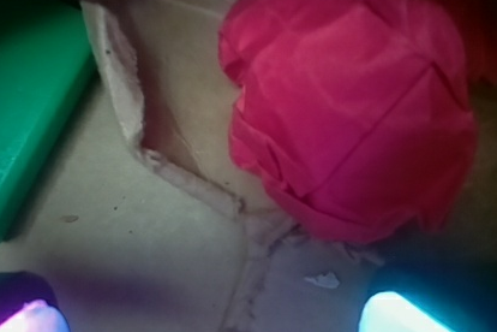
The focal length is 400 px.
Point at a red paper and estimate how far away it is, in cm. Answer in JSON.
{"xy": [352, 55], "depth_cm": 6.1}
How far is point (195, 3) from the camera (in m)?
0.110
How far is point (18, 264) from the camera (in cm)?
10.1
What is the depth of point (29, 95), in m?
0.094
